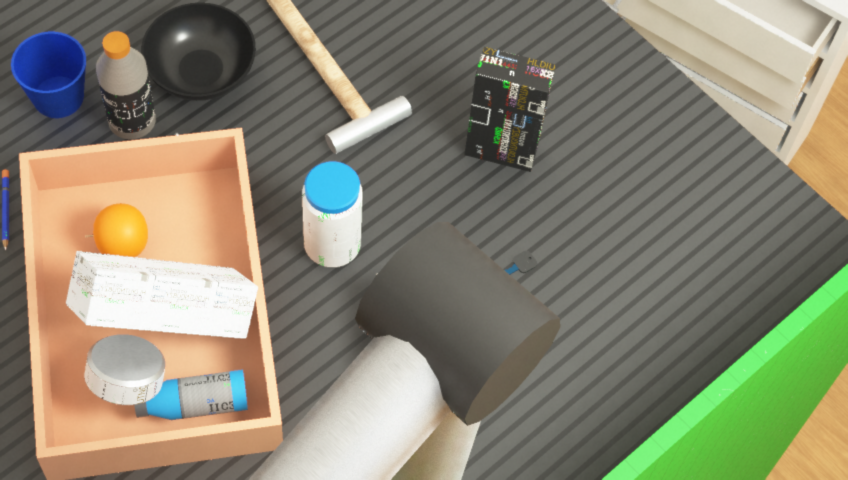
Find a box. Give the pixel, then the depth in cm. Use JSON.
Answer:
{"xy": [160, 295], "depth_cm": 171.7}

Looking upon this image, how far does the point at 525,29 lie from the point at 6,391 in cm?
79.8

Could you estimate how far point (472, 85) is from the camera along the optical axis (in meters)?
2.017

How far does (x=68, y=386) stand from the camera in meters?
1.793

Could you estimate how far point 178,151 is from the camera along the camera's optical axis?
1.886m

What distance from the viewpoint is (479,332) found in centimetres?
109.2

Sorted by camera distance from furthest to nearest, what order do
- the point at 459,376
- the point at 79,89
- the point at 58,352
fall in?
the point at 79,89 > the point at 58,352 > the point at 459,376

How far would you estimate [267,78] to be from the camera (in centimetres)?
200.7

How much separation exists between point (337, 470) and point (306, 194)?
697 millimetres

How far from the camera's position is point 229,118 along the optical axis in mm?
1976

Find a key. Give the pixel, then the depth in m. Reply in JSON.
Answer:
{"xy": [522, 263], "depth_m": 1.896}

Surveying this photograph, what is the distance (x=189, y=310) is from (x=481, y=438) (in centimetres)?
35.8

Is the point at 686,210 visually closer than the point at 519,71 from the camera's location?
No

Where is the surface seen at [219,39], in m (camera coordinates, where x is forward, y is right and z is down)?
(2.019, -0.261, -0.256)

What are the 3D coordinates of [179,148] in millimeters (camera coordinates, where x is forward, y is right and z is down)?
(1880, -290, -109)

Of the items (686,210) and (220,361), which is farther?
(686,210)

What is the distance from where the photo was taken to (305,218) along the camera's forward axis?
1812mm

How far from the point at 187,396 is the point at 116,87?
14.95 inches

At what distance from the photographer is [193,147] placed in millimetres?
1883
